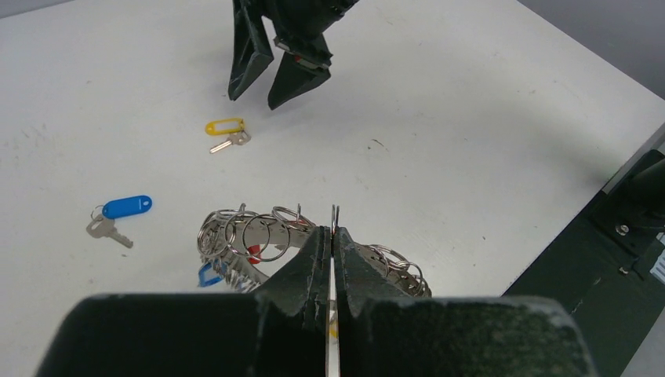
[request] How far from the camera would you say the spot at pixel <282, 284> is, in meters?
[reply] I'd estimate 0.082 m.
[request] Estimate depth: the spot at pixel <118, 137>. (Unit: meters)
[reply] 0.413 m.
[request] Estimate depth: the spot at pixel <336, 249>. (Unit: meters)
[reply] That's 0.113 m.
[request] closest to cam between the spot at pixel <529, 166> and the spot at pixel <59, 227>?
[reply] The closer one is the spot at pixel <59, 227>.
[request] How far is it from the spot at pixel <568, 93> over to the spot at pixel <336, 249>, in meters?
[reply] Roughly 0.598 m.
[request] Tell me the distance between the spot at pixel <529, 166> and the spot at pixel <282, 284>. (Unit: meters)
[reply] Around 0.471 m.
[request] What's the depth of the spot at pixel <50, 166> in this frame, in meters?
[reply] About 0.384 m from the camera.
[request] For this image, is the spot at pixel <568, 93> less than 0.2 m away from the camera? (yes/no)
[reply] No.
